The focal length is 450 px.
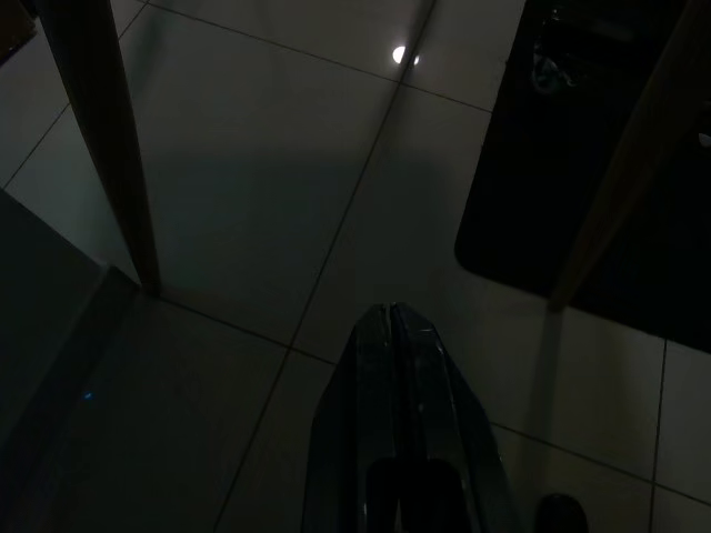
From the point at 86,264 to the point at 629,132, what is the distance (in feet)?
2.295

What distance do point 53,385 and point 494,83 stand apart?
999 mm

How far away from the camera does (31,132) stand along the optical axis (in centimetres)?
86.2

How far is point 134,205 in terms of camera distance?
0.534m

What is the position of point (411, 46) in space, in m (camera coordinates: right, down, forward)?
(0.124, -0.505, 1.004)

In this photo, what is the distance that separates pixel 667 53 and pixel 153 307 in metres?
0.759

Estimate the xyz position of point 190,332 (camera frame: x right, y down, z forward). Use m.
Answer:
(-0.277, 0.107, 0.740)

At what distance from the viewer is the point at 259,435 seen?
0.678 meters

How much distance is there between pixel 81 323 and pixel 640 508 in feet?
2.869

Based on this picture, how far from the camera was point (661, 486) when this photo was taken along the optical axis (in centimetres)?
67.2

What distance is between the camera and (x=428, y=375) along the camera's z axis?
0.079 m

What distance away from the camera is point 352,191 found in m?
0.857

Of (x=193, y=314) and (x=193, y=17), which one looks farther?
(x=193, y=17)

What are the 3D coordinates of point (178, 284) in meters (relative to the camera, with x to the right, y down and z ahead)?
(-0.310, 0.028, 0.771)

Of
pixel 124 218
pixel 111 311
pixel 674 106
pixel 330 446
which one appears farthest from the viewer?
pixel 111 311

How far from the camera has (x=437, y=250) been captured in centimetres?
81.9

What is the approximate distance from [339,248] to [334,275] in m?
0.055

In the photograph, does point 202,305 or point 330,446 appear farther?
point 202,305

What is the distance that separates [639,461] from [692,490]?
8.2cm

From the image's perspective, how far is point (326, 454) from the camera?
0.071 metres

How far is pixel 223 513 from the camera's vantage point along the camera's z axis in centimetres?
63.5

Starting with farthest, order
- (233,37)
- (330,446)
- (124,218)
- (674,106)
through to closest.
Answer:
(233,37) > (124,218) > (674,106) > (330,446)

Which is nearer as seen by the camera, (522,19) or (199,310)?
(199,310)
